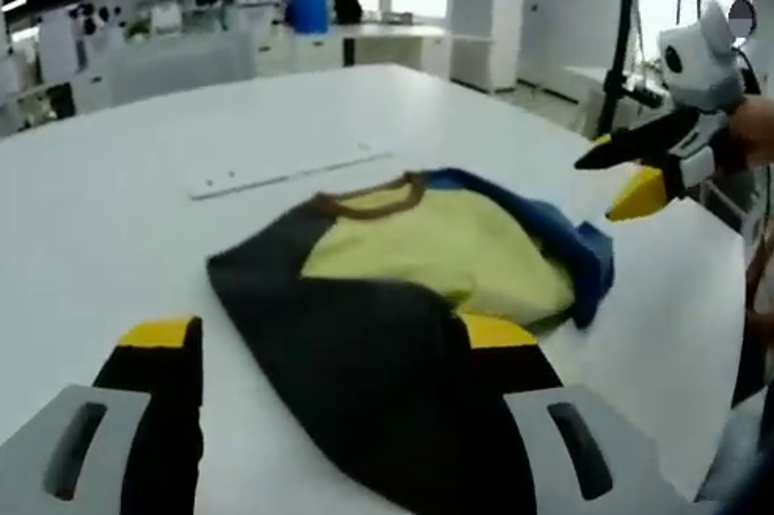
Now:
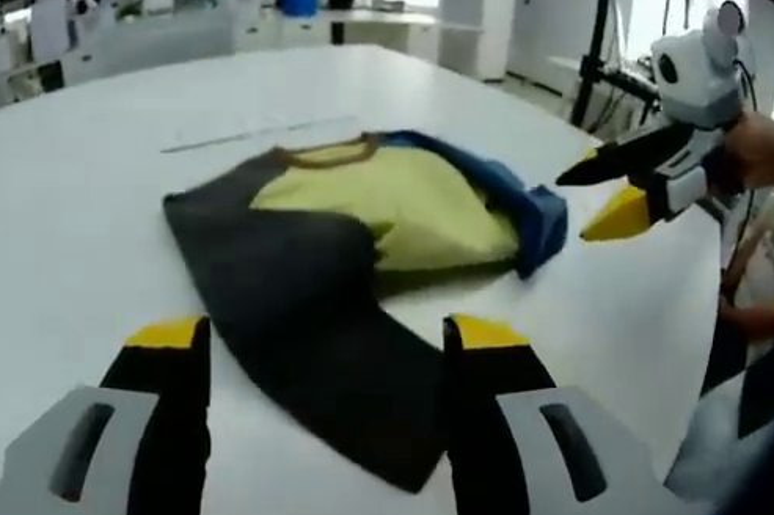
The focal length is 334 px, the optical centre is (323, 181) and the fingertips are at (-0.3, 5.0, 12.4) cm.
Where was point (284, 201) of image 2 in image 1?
[339, 263]
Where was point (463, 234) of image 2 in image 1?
[527, 292]
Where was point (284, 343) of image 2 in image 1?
[359, 422]
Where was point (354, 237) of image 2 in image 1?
[421, 307]
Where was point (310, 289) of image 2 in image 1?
[385, 369]
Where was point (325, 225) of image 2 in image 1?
[395, 297]
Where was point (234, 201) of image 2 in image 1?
[285, 264]
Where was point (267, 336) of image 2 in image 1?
[342, 418]
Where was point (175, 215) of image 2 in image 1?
[221, 284]
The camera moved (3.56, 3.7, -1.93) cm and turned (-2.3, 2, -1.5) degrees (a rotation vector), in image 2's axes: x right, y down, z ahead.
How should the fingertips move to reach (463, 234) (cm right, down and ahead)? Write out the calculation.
Match in image 1: (527, 292)
Lens distortion: too large to triangulate
Estimated depth ≈ 23.0 cm
Right of the camera ≈ 10.4 cm
Down from the camera ≈ 3.9 cm
From the fingertips = (right, down, depth) - fingertips = (10.4, 3.9, 23.0) - (-0.3, 5.0, 12.4) = (10.7, -1.1, 10.6) cm
Between the fingers? no
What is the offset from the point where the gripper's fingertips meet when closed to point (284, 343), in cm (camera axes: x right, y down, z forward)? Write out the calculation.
Match in image 1: (359, 422)
Lens distortion: too large to triangulate
Estimated depth ≈ 17.8 cm
Right of the camera ≈ -2.3 cm
Down from the camera ≈ 9.4 cm
From the fingertips = (right, down, depth) - fingertips = (-2.3, 9.4, 17.8) - (-0.3, 5.0, 12.4) = (-2.0, 4.4, 5.4) cm
Between the fingers? no
